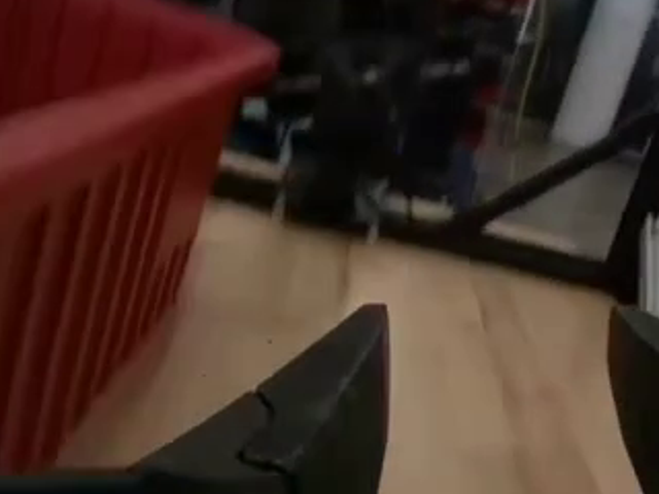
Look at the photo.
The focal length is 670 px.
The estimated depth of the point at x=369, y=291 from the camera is 64.2 centimetres.
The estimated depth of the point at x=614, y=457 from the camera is 46.7 centimetres.
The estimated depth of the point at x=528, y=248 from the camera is 82.8 centimetres.
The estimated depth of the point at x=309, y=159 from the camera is 75.9 centimetres.
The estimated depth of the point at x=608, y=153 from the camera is 73.2 centimetres.
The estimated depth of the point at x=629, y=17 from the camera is 510.2 centimetres.
